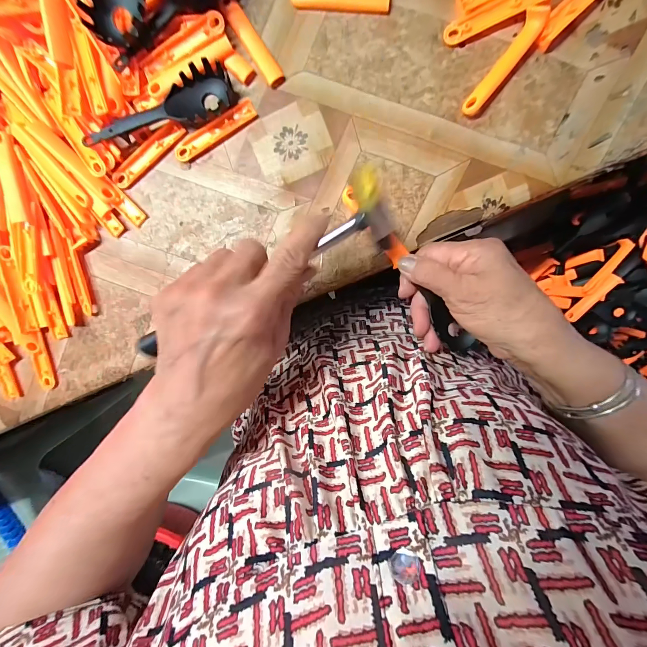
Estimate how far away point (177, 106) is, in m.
0.243
